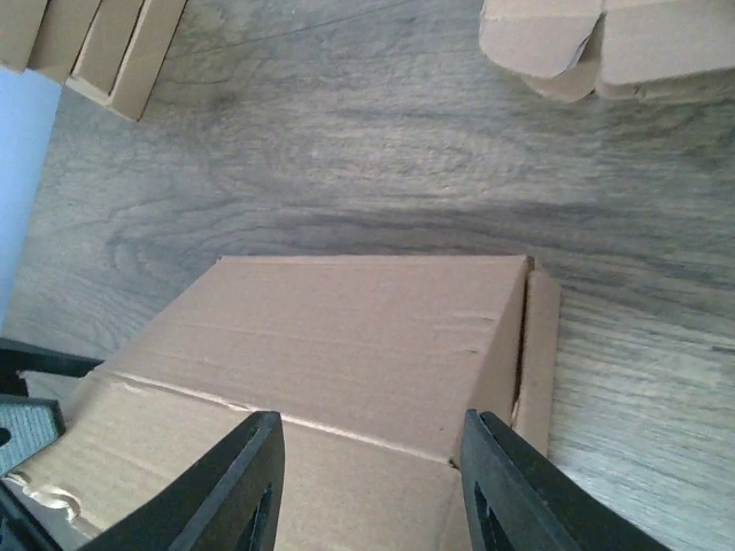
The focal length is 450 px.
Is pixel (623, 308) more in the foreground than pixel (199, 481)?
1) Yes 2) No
2

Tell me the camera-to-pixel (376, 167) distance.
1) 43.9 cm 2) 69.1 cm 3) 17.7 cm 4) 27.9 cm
4

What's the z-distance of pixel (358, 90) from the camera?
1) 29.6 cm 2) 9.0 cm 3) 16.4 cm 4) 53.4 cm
1

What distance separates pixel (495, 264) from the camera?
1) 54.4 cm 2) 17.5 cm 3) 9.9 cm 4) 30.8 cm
2

